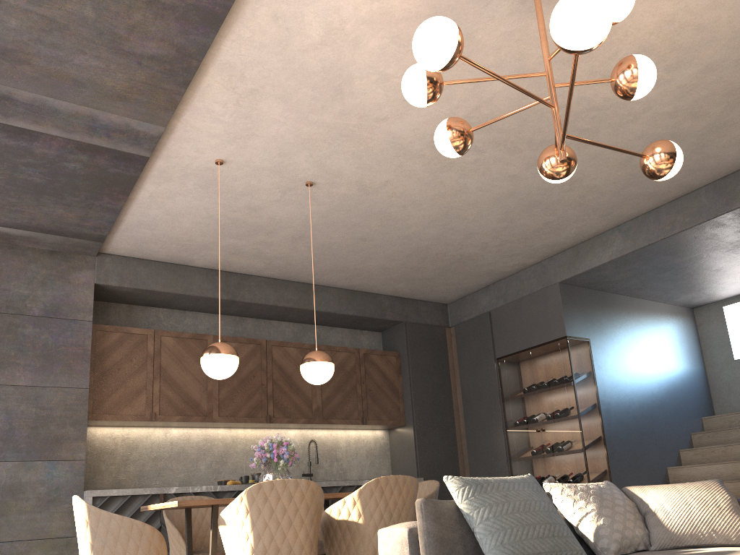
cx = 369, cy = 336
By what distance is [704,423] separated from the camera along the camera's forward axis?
23.7 feet

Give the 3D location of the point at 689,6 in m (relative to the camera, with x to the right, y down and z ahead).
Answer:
(1.65, -1.70, 3.29)

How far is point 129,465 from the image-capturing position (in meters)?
5.90

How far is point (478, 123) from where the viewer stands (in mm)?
4194

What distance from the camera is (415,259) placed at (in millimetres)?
6438

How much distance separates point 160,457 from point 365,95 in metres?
3.95

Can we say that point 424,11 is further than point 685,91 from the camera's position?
No

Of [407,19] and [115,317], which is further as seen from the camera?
[115,317]

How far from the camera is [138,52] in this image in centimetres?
329

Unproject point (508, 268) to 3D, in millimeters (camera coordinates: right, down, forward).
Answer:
(1486, -725, 6854)

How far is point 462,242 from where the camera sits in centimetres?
609

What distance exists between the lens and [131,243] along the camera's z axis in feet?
18.4

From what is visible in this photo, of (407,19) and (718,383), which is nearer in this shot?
(407,19)

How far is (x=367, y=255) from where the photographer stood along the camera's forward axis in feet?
20.5

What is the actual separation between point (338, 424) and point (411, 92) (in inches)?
177

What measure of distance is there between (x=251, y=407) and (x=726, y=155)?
15.2 ft

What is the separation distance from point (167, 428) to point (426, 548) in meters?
4.19

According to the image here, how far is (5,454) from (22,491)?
0.32 metres

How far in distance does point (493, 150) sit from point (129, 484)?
14.1ft

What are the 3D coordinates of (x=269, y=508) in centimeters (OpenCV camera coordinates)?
(-49, 85, 313)

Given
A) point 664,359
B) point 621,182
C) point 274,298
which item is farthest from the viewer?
point 664,359

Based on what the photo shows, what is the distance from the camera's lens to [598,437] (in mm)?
6204

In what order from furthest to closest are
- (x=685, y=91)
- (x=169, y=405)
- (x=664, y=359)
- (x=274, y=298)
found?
(x=664, y=359), (x=274, y=298), (x=169, y=405), (x=685, y=91)
